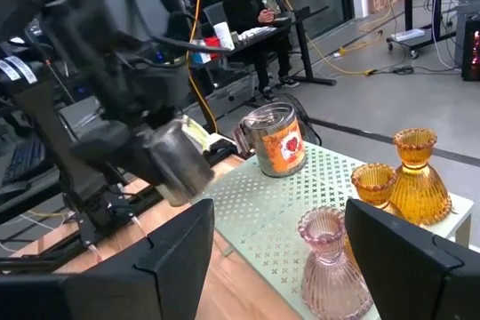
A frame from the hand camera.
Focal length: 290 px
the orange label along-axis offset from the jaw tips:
29.7 centimeters
